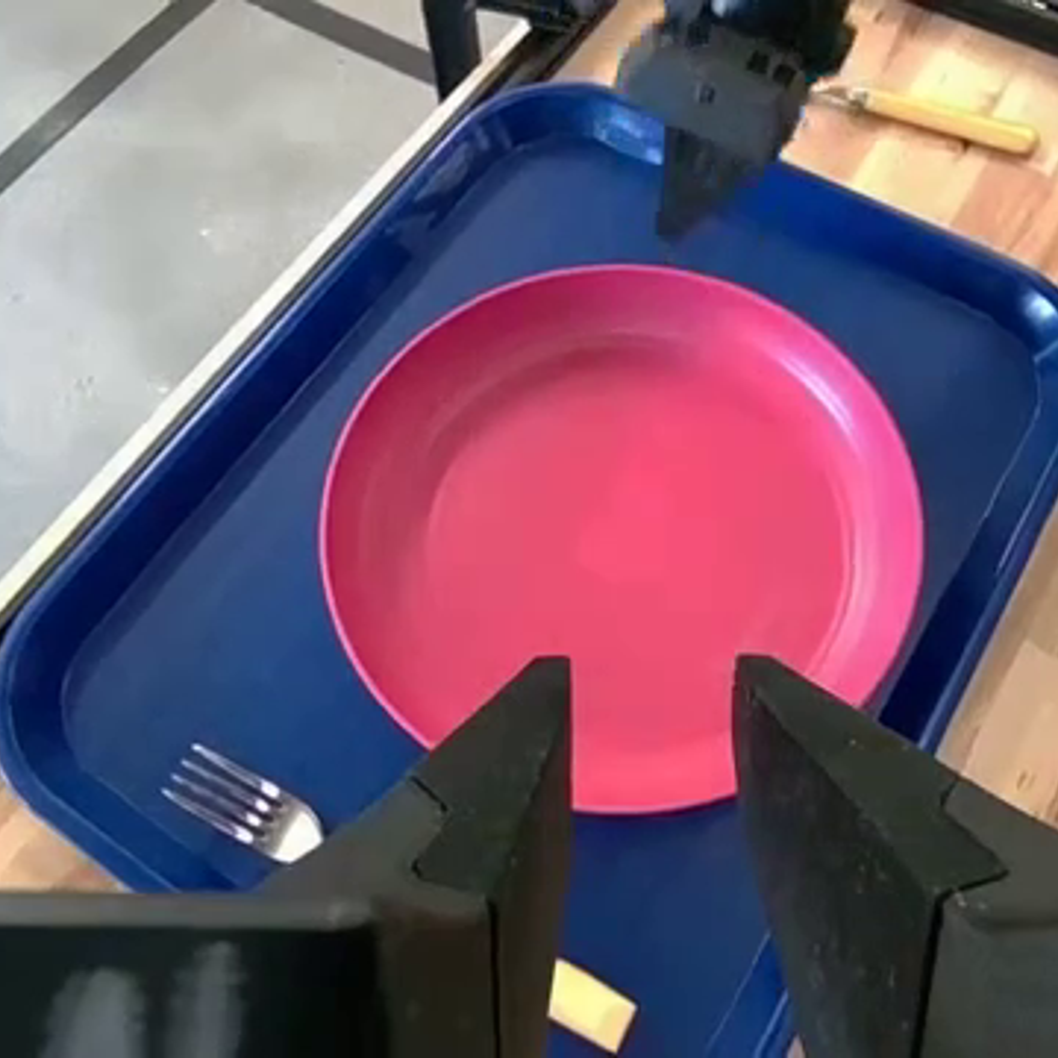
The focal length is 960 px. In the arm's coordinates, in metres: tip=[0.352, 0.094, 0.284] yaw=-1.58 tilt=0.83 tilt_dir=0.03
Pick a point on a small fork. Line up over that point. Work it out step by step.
Small fork: at (221, 792)
Where the gripper would land: (642, 931)
Offset right in the picture ≈ -0.172 m
Offset up in the picture ≈ 0.053 m
Picture right, in the arm's axes = (cos(yaw), sin(yaw)) = (cos(-1.58), sin(-1.58)) = (-0.009, -1.000)
Picture up, in the arm's axes = (-sin(yaw), cos(yaw)) = (1.000, -0.009)
Move = offset right · picture right + offset up · picture up = -0.172 · (-0.009, -1.000) + 0.053 · (1.000, -0.009) = (0.055, 0.172) m
Goal = tip + move = (0.352, 0.094) + (0.055, 0.172) = (0.407, 0.266) m
Length of the move = √(0.055² + 0.172²) = 0.181 m
Already lined up (within 0.02 m)? 0.181 ≥ 0.02, so no
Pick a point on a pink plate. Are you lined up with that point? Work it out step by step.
Pink plate: at (618, 498)
Where the gripper would land: (642, 931)
Offset right in the picture ≈ -0.006 m
Offset up in the picture ≈ 0.184 m
Picture right, in the arm's axes = (cos(yaw), sin(yaw)) = (cos(-1.58), sin(-1.58)) = (-0.009, -1.000)
Picture up, in the arm's axes = (-sin(yaw), cos(yaw)) = (1.000, -0.009)
Move = offset right · picture right + offset up · picture up = -0.006 · (-0.009, -1.000) + 0.184 · (1.000, -0.009) = (0.184, 0.004) m
Goal = tip + move = (0.352, 0.094) + (0.184, 0.004) = (0.536, 0.098) m
Length of the move = √(0.184² + 0.004²) = 0.184 m
Lined up (within 0.02 m)? 0.184 ≥ 0.02, so no
